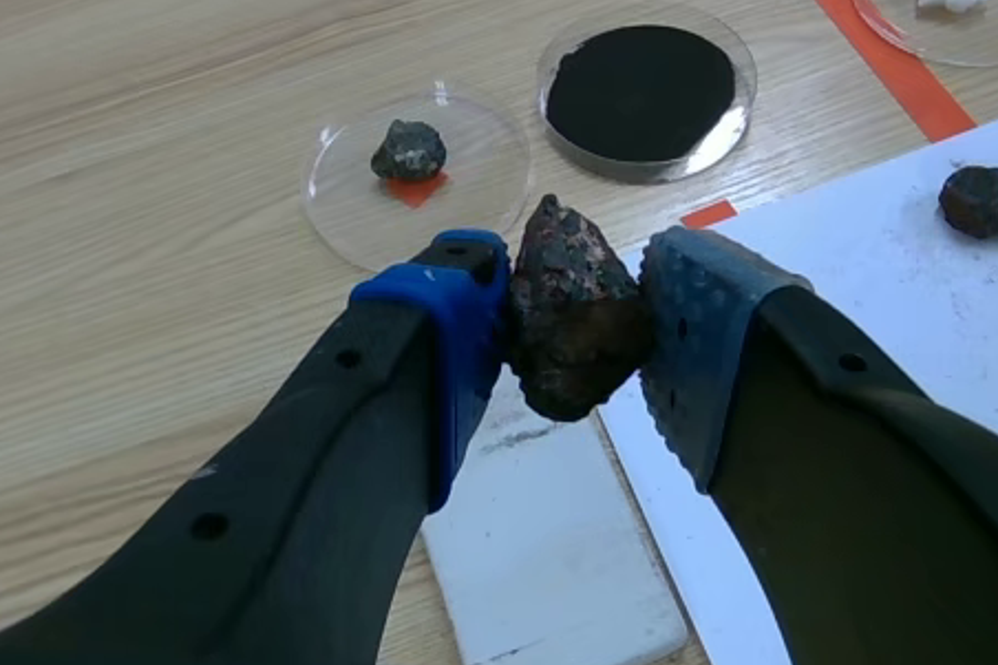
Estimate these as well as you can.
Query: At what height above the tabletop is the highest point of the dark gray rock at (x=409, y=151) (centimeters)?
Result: Around 1.8cm.
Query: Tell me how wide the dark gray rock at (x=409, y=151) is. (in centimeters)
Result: Around 2.6cm.
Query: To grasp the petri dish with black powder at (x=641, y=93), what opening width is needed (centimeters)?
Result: Around 8.6cm.
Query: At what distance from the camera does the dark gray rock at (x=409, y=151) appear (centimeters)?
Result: Around 33.7cm.
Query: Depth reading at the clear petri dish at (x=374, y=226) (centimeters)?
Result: Around 34.1cm.
